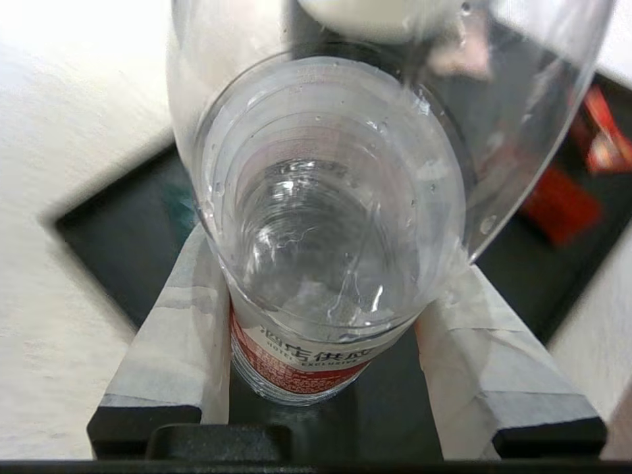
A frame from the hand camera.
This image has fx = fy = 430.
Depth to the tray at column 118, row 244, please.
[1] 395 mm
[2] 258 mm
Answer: 2
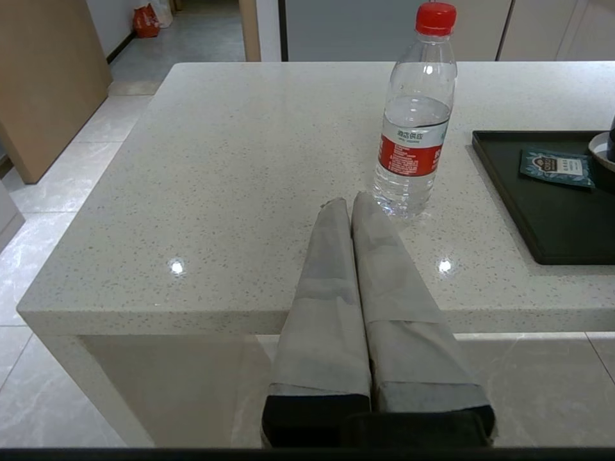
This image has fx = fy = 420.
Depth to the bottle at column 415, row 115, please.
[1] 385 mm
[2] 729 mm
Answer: 1
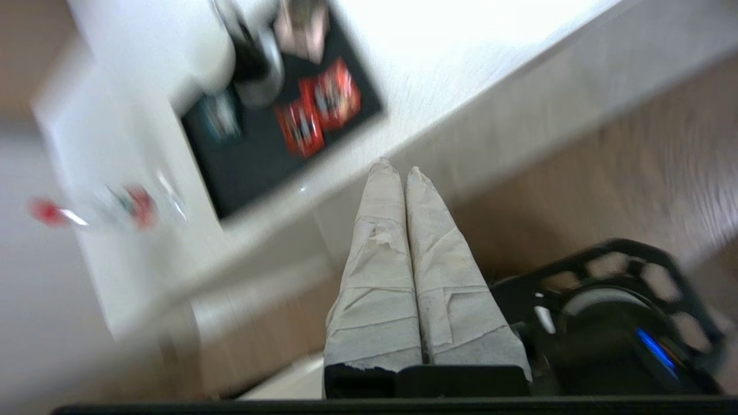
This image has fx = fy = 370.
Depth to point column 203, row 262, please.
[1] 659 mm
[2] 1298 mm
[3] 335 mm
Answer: 1
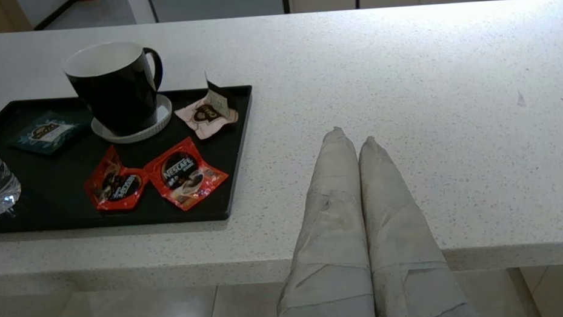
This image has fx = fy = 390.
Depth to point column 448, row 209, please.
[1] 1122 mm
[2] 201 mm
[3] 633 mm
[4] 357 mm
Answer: 4
